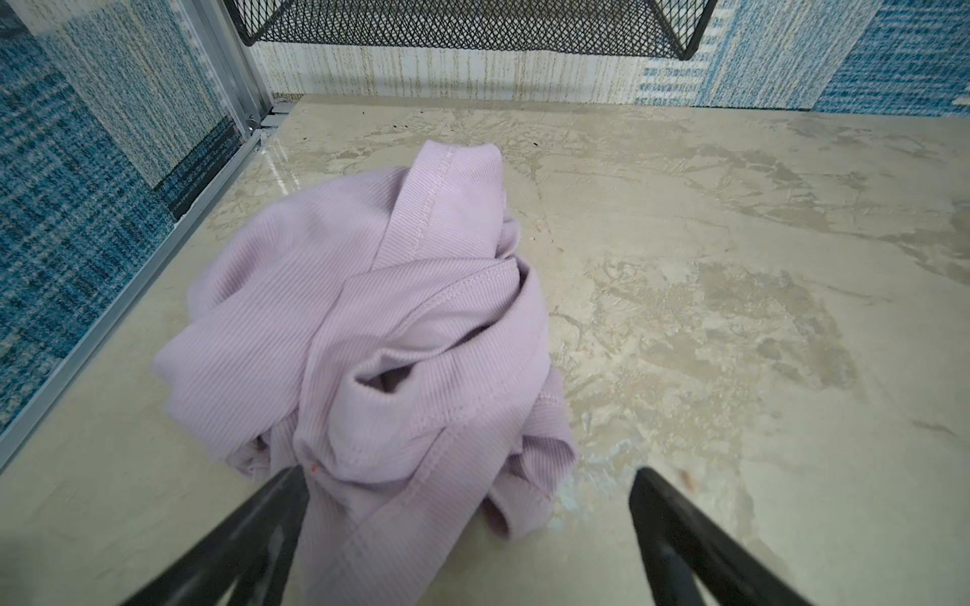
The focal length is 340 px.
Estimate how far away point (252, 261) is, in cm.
14.2
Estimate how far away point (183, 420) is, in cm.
12.3
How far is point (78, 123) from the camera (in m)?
0.245
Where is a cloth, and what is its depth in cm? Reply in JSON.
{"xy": [378, 314], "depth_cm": 14.3}
